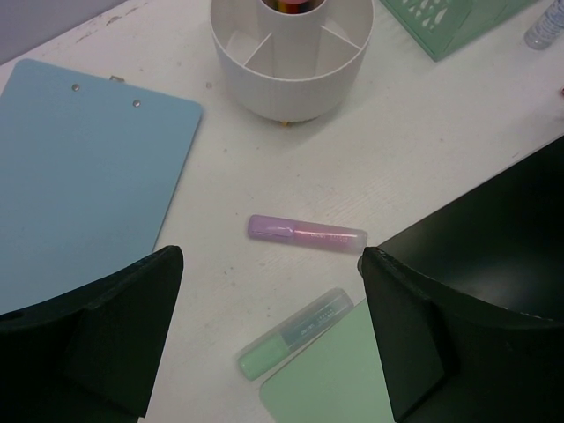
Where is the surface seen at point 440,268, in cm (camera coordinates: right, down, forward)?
(15.3, 5.2, 33.7)

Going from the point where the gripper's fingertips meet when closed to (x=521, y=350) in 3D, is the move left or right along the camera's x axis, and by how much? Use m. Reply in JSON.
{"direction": "right", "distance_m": 0.041}

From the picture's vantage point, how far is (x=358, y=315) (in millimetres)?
328

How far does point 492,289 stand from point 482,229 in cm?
6.0

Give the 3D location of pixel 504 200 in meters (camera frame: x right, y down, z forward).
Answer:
(0.229, -0.016, 0.355)

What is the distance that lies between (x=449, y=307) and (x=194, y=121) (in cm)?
34.4

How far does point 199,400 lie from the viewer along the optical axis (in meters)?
0.310

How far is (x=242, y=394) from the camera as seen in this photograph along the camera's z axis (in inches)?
12.28

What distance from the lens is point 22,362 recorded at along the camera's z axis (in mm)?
61

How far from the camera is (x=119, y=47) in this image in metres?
0.401

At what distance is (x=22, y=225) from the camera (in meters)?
0.343

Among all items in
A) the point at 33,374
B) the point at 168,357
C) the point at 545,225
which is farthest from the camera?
the point at 545,225

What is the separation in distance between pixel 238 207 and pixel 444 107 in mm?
257

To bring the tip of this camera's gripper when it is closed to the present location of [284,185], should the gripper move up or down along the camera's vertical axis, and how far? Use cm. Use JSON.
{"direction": "up", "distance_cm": 4.8}

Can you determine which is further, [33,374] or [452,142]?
[452,142]

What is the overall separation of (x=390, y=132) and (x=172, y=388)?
1.111 feet

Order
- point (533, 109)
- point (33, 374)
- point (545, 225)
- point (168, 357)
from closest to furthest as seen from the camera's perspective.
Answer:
point (33, 374) → point (168, 357) → point (545, 225) → point (533, 109)

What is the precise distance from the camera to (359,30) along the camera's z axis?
32.1cm

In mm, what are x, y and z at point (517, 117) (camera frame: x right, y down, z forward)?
(262, -111, 383)

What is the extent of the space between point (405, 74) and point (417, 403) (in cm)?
38.8

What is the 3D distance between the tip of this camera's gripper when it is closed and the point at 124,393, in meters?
0.074

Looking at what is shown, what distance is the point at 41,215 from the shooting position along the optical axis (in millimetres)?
345

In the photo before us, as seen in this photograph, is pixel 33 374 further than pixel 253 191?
No

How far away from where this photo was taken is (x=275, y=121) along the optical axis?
1.246 feet

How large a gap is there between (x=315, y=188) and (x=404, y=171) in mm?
97

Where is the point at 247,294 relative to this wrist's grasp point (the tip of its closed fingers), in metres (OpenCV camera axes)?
(-0.030, 0.060, 0.184)

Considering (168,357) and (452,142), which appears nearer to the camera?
(168,357)
